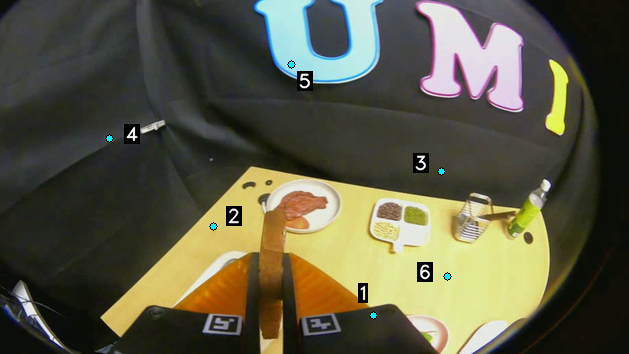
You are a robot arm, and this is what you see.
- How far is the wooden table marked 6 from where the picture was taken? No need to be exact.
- 404 mm
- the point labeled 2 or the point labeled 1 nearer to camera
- the point labeled 1
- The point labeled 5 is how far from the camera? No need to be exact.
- 559 mm
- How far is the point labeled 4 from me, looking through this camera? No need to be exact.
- 528 mm
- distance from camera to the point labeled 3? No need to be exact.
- 635 mm
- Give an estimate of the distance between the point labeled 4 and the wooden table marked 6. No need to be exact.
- 1110 mm
